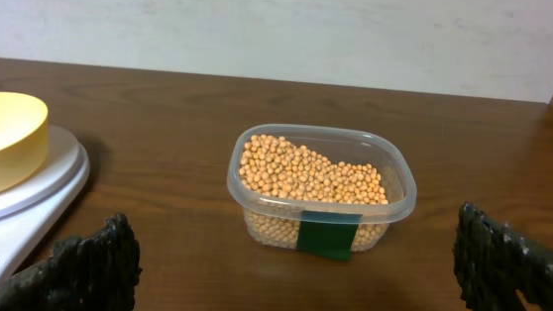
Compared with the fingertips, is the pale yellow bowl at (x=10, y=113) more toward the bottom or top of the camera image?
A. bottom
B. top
B.
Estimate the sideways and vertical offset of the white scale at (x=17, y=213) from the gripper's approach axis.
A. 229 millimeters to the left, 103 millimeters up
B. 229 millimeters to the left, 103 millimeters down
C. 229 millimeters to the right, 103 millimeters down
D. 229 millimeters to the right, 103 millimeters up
B.
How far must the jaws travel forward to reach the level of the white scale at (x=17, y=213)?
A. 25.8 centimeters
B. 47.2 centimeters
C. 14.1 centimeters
C.
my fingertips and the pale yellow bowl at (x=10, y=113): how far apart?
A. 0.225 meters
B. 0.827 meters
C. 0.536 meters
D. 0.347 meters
D.
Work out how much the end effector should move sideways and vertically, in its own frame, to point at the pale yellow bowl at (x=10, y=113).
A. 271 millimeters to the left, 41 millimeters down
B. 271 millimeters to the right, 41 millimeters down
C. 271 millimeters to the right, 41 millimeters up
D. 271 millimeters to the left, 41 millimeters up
A.
